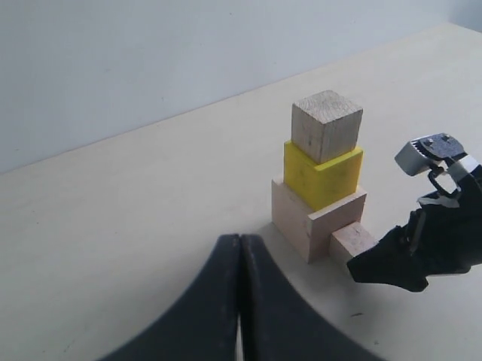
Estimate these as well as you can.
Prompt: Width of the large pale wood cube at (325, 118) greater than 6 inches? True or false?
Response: False.

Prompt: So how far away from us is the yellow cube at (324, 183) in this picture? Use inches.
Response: 14.0

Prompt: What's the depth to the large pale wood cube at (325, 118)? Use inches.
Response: 12.7

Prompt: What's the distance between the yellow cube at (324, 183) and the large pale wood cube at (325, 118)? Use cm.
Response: 6.7

